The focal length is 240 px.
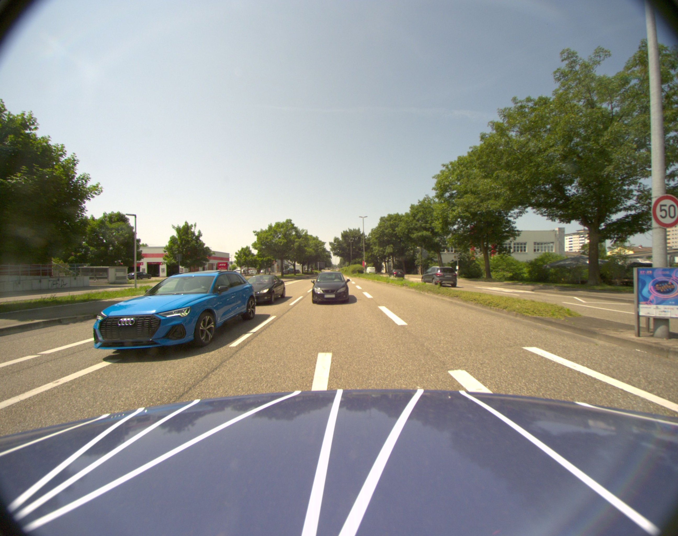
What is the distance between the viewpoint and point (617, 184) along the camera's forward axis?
14928 mm

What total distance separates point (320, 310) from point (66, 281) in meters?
23.8

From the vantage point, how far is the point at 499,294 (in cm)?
1455

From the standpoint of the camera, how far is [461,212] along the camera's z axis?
24.4m

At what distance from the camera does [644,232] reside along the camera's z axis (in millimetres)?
15701

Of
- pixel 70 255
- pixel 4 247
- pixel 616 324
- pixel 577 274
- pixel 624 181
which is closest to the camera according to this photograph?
pixel 616 324

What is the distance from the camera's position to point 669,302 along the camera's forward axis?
1099 cm

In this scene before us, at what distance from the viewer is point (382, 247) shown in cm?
6067

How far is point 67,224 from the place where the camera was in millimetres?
10852

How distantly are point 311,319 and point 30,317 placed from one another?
10804 mm

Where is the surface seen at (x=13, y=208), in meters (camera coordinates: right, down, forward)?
(-12.18, -2.30, 8.88)

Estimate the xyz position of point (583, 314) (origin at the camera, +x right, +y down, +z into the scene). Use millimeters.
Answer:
(8541, 1533, 8346)

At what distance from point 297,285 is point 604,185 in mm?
24000

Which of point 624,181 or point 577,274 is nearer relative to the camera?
point 624,181

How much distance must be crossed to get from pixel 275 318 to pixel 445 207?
78.7 feet

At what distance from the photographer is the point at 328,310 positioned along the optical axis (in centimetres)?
961

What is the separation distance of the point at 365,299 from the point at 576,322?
798 centimetres

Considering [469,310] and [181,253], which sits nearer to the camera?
[469,310]

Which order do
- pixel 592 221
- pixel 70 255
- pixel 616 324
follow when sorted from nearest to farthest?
pixel 616 324
pixel 70 255
pixel 592 221

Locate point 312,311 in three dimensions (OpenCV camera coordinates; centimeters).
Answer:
(-113, 164, 953)

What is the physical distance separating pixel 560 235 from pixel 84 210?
316ft

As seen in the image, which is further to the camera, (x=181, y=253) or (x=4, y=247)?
(x=181, y=253)

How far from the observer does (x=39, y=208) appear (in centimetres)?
955
